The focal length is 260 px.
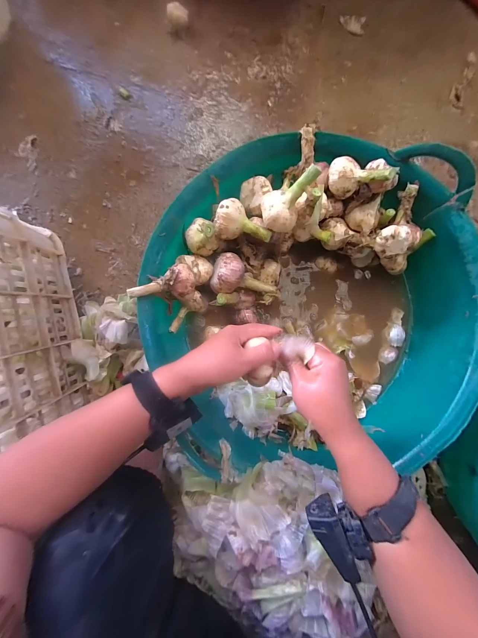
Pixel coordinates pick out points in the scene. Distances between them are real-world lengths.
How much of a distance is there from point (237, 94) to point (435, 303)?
620 mm

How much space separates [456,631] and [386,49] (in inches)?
40.89

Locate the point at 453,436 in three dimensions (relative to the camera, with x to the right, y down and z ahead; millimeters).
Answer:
(325, 178, 390)

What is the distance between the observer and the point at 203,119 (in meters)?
0.575

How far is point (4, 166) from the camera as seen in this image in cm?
54.4

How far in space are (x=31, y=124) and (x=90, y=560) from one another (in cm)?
76.9

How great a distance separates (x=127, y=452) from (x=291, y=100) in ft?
2.532

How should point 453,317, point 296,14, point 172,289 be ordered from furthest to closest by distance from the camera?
point 296,14 → point 453,317 → point 172,289

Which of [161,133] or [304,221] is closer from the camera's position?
[304,221]

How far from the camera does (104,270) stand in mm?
547

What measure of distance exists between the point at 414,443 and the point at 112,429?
432 mm

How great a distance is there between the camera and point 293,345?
287 mm

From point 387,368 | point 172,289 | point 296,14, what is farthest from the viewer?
point 296,14

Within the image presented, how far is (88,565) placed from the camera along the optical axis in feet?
0.583

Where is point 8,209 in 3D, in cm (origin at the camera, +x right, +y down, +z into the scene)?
(-48.2, -22.9, 53.9)

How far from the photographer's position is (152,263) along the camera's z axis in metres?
0.390

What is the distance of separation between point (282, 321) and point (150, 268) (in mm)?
254

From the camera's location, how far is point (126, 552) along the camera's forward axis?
7.64 inches

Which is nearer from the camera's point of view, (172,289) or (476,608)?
(476,608)

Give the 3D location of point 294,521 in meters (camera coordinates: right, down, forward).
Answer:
(0.068, 0.247, 0.315)

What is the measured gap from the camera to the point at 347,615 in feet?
1.034

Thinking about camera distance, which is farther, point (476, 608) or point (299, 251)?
point (299, 251)

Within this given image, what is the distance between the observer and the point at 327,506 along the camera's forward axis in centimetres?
26.1
